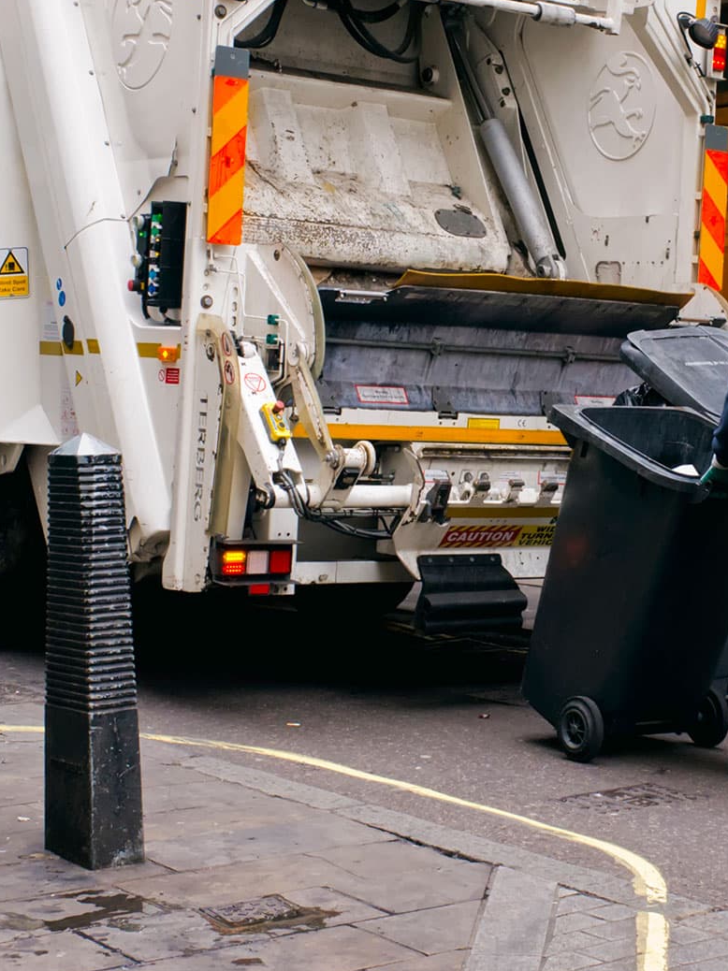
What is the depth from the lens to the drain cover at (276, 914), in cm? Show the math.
Opposite edges: (205, 919), (333, 911)
Actual size across the view: about 27.5 cm
Size in pixels = sqrt((333 - 205)^2 + (919 - 911)^2) = 128 px
Focal length: about 1870 px
Distance from the camera = focal length * actual size / size in pixels = 1870 * 27.5 / 128 = 401.8 cm
